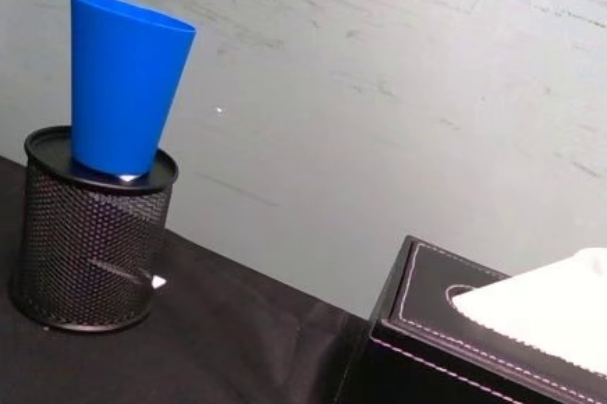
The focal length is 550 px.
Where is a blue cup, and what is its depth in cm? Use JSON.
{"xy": [131, 49], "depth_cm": 26.0}
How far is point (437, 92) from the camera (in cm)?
60.5
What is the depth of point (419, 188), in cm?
65.2
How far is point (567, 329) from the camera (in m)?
0.284
